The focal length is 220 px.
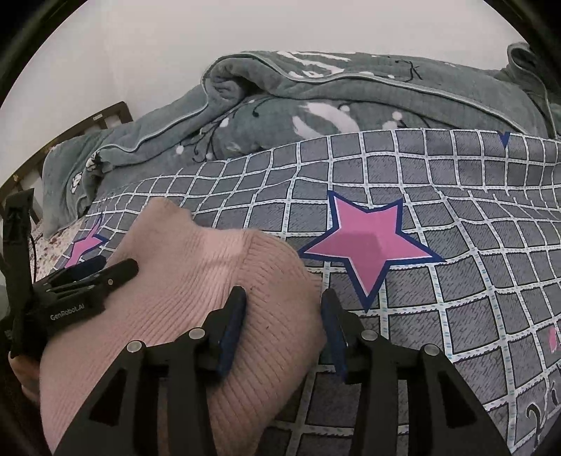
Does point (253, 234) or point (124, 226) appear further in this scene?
point (124, 226)

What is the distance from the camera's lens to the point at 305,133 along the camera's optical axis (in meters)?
0.28

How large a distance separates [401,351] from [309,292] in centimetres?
6.3

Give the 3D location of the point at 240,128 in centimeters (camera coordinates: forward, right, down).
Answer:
(30.4, -6.9, -17.3)

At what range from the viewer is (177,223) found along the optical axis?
0.20 meters

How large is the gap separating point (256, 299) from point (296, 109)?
0.28 meters

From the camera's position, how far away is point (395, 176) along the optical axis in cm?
22.2

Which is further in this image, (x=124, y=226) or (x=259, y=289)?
(x=124, y=226)

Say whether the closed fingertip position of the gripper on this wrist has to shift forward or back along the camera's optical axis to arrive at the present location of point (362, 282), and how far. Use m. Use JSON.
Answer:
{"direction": "forward", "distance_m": 0.021}

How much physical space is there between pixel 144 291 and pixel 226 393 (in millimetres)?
107

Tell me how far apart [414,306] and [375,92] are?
27.7 cm

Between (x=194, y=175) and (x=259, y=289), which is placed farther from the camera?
(x=194, y=175)

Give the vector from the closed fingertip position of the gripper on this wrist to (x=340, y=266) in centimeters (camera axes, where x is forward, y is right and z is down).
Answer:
(3.7, 4.4, -1.5)

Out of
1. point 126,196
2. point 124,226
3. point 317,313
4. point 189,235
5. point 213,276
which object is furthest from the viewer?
point 126,196

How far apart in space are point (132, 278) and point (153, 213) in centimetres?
8.1

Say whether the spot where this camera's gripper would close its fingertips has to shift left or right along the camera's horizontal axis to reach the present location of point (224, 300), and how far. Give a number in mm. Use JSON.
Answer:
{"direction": "left", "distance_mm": 35}

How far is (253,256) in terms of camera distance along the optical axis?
0.14m

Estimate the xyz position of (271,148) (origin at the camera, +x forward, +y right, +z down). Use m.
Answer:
(0.303, -0.019, -0.134)

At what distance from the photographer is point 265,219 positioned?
0.22m

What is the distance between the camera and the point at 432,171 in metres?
0.21

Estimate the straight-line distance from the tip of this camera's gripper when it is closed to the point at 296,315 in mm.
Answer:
23

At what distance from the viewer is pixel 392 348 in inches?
2.61

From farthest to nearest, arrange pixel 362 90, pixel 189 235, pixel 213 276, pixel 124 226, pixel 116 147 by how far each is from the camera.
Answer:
pixel 116 147, pixel 124 226, pixel 362 90, pixel 189 235, pixel 213 276

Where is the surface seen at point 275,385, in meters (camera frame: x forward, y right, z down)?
(0.080, -0.004, 0.065)

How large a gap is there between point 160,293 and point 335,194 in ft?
0.61

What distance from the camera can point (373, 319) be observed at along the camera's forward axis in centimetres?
12.6

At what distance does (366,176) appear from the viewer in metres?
0.23
